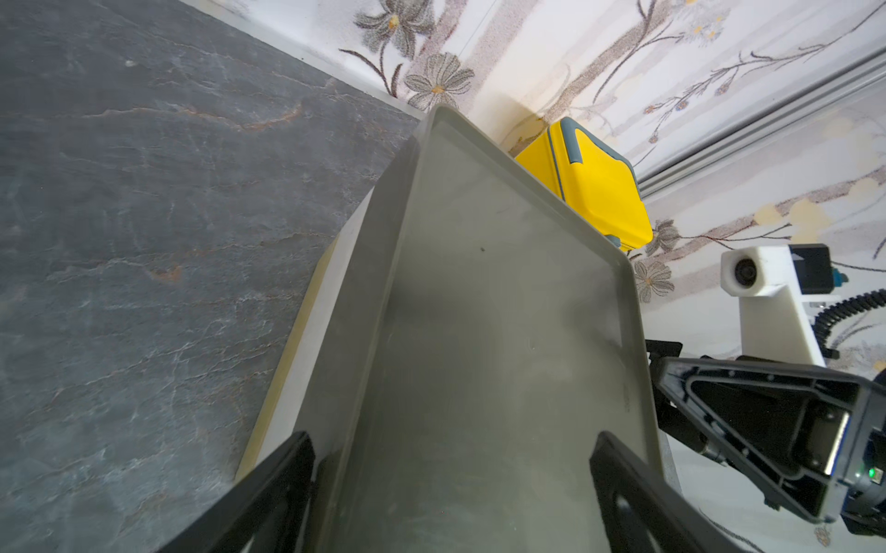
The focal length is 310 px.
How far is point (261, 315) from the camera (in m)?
0.27
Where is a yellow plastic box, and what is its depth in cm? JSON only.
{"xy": [577, 166], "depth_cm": 41.3}
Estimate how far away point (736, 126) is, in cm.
66.4
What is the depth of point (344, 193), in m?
0.36
